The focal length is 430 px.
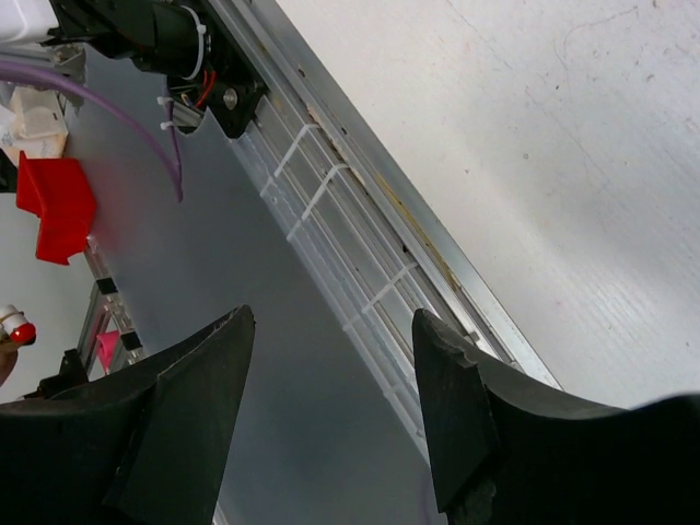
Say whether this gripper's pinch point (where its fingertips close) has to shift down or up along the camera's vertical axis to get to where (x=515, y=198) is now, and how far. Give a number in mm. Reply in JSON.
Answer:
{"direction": "up", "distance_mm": 59}

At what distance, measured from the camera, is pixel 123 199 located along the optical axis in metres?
0.639

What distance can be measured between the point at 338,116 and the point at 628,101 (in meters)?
0.202

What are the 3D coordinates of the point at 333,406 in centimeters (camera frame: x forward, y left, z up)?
(40.6, 1.6, -13.0)

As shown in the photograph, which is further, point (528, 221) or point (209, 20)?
point (209, 20)

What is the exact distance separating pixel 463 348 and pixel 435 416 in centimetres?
2.2

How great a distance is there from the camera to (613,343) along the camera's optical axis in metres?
0.235

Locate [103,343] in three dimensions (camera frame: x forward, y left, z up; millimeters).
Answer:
(783, 455, -138)

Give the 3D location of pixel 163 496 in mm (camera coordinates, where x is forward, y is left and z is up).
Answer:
(80, 35, -43)

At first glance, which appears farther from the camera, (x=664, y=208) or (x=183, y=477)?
(x=664, y=208)

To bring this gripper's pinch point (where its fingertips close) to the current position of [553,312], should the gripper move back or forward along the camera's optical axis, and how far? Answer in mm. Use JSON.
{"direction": "forward", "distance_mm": 104}

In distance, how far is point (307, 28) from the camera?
338mm

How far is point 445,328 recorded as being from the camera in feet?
0.399

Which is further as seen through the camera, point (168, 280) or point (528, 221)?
point (168, 280)

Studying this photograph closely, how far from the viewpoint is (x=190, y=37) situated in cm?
39.1

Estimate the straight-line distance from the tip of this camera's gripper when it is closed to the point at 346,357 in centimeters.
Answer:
24.1

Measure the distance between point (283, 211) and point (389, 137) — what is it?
0.138 m

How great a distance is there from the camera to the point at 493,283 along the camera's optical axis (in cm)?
27.5

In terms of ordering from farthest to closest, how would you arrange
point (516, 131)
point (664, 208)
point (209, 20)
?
point (209, 20)
point (516, 131)
point (664, 208)

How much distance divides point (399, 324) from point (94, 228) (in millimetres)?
641

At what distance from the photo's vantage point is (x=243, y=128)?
41.5 cm

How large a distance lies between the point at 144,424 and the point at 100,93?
2.333 ft

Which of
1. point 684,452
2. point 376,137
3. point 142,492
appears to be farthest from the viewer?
point 376,137

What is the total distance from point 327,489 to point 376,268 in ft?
0.820

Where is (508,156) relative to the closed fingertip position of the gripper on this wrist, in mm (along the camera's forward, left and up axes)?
(105, -100, 83)

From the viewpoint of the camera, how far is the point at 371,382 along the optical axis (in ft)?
1.206

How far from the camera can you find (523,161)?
24.9cm
